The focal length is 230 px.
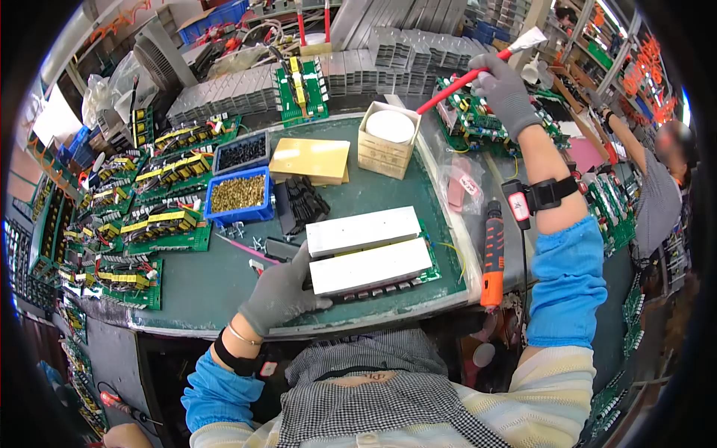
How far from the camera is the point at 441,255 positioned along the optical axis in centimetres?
41.4

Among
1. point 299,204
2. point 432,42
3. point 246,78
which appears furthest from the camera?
point 246,78

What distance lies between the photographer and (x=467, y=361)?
661mm

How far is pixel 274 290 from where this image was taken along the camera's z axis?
29.3 centimetres

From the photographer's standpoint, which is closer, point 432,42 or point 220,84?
point 432,42

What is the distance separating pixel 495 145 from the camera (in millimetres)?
545

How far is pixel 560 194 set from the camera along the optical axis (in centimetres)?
19.4

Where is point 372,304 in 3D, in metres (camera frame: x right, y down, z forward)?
(0.028, 0.144, 0.376)

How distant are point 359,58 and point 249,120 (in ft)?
1.276

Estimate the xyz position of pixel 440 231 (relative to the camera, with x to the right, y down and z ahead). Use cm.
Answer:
(16.6, 2.2, 43.3)

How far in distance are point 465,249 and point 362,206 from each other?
0.730 feet

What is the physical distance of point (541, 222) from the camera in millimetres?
234

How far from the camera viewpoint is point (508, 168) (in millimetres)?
514

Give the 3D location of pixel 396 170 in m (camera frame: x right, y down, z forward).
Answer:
(0.082, -0.104, 0.462)

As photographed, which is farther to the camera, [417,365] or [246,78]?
[246,78]

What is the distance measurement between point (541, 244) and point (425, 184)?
288 millimetres

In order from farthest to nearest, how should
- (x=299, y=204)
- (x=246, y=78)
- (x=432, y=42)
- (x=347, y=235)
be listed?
1. (x=246, y=78)
2. (x=432, y=42)
3. (x=299, y=204)
4. (x=347, y=235)

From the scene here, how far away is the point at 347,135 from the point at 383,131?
0.530 ft

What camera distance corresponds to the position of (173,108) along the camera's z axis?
0.525m

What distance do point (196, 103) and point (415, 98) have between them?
2.280 feet

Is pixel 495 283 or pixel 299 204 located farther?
pixel 299 204

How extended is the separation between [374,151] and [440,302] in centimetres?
31.1

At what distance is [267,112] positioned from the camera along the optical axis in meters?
0.587
